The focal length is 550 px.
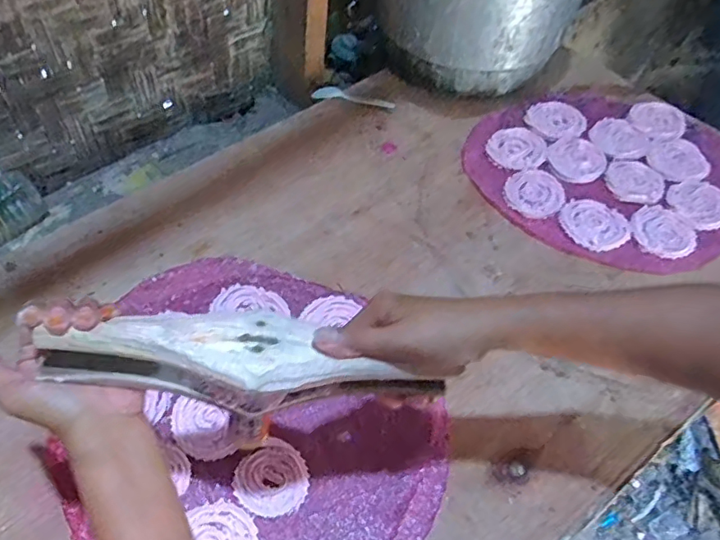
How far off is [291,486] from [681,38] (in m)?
1.790

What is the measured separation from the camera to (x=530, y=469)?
53.1 cm

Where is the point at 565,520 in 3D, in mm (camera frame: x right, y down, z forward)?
(187, 233, 499)

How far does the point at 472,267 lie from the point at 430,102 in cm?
32.8

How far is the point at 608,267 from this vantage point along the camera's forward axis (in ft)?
2.280

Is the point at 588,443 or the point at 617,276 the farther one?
the point at 617,276

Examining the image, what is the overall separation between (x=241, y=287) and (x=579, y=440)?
396 millimetres

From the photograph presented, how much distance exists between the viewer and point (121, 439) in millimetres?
353

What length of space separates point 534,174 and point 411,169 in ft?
0.539

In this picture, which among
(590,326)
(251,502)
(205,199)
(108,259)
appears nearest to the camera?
(590,326)

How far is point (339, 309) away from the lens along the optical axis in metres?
0.623

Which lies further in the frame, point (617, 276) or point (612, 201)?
point (612, 201)

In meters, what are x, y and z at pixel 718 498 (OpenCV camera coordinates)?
(0.937, 0.609, 1.467)

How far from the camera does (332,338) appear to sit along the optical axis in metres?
0.369

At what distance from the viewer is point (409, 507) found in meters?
0.494

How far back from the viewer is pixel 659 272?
692 mm

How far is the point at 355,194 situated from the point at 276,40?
360mm

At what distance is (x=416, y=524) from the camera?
1.594ft

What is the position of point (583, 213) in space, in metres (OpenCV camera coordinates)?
(0.281, -0.066, 0.738)

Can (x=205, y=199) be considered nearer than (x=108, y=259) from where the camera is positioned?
No

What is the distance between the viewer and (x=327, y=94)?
0.878m

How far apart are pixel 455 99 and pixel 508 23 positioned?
0.130 meters

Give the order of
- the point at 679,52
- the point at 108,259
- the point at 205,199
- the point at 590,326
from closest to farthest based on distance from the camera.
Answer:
the point at 590,326
the point at 108,259
the point at 205,199
the point at 679,52
